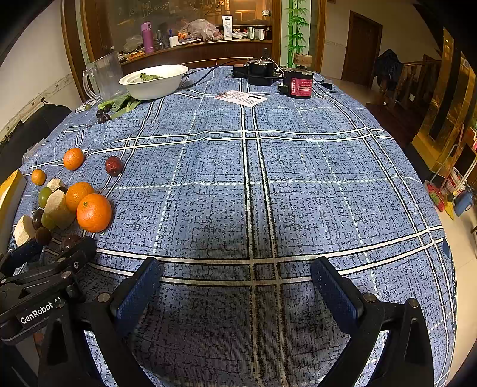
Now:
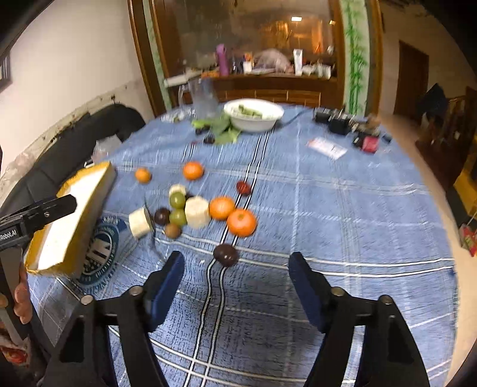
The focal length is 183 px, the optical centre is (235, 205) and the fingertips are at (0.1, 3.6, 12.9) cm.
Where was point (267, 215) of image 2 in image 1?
[132, 197]
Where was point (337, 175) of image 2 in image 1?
[247, 125]
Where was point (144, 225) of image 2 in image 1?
[23, 234]
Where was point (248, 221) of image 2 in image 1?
[95, 210]
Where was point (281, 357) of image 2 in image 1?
out of view
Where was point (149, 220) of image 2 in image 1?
[32, 227]
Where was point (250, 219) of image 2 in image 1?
[99, 206]
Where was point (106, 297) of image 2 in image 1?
out of view
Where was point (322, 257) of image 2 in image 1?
[203, 253]
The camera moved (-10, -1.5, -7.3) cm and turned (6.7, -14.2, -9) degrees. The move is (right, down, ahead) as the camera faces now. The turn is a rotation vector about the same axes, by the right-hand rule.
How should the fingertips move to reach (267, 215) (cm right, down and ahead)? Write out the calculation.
In image 1: (132, 197)
Lens distortion: too large to triangulate
Depth ≈ 24.7 cm
Right of the camera = (x − centre x) × depth / focal length = (267 − 235) × 24.7 / 183 = 4.3 cm
Down from the camera = (y − centre y) × depth / focal length = (215 − 205) × 24.7 / 183 = 1.3 cm
Offset = (right, down, depth) − fingertips = (4.3, 1.3, 24.7) − (0.1, 3.6, 12.9) = (4.2, -2.3, 11.8) cm
Between the fingers? no
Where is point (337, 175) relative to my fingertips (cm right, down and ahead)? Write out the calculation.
In image 1: (247, 125)
Lens distortion: too large to triangulate
Depth ≈ 29.0 cm
Right of the camera ≈ 18.2 cm
Down from the camera ≈ -5.4 cm
Offset = (right, down, depth) − fingertips = (18.2, -5.4, 29.0) − (0.1, 3.6, 12.9) = (18.1, -9.0, 16.1) cm
Between the fingers? no
